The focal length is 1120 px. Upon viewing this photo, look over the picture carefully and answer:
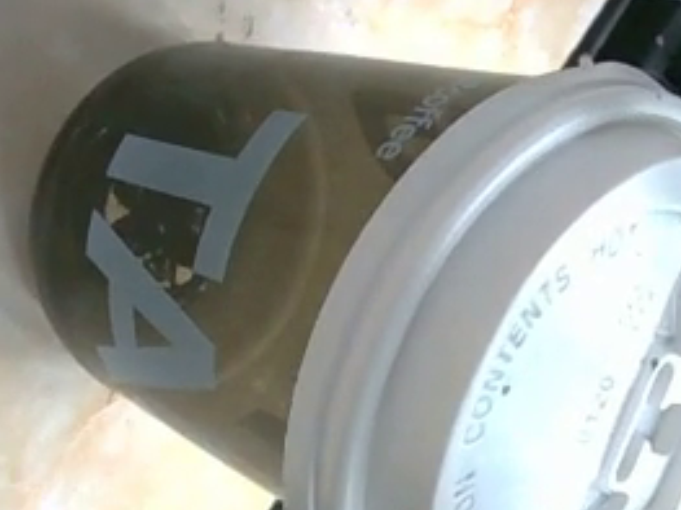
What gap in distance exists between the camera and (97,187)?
18.9cm

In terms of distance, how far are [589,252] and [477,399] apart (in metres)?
0.023

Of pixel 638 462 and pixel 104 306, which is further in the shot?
pixel 104 306

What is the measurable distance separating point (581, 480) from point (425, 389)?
0.121 feet

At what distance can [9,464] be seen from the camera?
216 millimetres

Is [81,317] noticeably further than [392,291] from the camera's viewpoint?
Yes

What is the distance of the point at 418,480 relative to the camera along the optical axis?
12.8 cm

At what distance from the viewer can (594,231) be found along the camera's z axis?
0.434ft

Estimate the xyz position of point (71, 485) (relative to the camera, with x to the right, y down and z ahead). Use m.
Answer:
(-0.050, 0.045, 0.227)

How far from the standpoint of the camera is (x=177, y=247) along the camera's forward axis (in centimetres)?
17.1

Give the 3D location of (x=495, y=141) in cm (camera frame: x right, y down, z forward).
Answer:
(1.8, -1.3, 13.2)

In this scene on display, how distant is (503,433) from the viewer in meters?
0.133

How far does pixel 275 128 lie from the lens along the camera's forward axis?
0.551 ft

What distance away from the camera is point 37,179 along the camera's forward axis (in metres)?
0.205

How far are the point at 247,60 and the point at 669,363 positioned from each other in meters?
0.084

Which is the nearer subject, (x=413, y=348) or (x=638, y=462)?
(x=413, y=348)

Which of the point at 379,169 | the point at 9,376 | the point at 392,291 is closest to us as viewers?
the point at 392,291

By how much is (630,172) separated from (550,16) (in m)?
0.192

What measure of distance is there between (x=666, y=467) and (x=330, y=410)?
6.3cm

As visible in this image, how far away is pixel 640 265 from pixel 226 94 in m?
0.072

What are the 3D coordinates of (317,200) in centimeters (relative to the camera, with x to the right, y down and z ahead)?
(-0.2, -0.7, 15.4)

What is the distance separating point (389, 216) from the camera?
130mm

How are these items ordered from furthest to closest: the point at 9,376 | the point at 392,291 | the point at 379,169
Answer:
1. the point at 9,376
2. the point at 379,169
3. the point at 392,291
